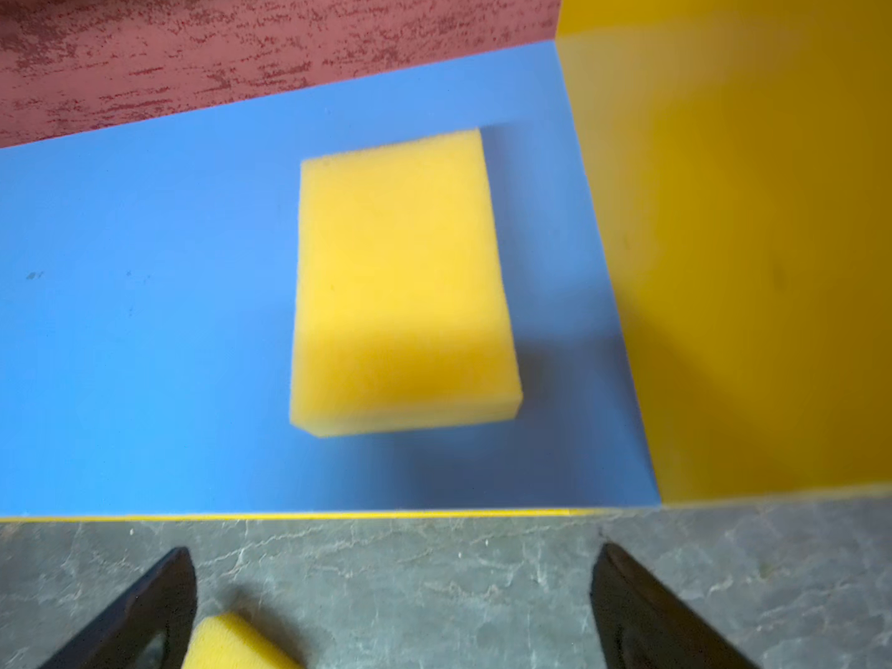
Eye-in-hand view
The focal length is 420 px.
Query: lateral delta fingertips to the plain yellow rectangular foam sponge
Measure in centimeters. Digits only. Positive means right.
Result: 0.3
Query: What forward advance puts the fingertips level with the plain yellow rectangular foam sponge in centimeters? Digits only.
Result: 7.0
